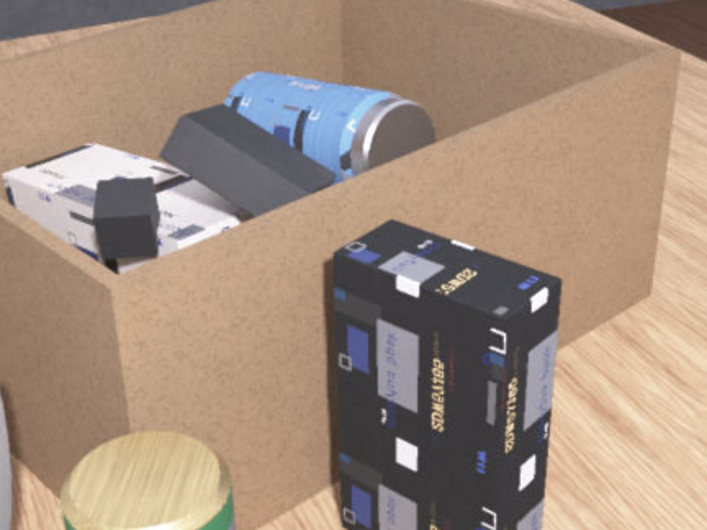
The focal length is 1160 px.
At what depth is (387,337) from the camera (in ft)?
1.680

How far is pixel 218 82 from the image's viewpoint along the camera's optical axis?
0.844 metres

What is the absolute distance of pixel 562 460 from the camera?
25.12 inches

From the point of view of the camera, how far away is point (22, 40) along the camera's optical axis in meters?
1.307

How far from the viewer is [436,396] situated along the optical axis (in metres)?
0.506

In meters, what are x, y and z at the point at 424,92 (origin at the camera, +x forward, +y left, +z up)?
(0.866, -0.052, 0.128)

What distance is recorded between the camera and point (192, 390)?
523mm

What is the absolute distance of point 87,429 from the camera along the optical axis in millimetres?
545

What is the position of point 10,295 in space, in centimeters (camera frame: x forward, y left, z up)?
(56.0, 16.9, -1.5)

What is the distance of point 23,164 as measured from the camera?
2.474 ft

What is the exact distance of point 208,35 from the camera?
0.823m

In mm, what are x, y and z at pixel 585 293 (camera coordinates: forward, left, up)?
(729, -143, -18)
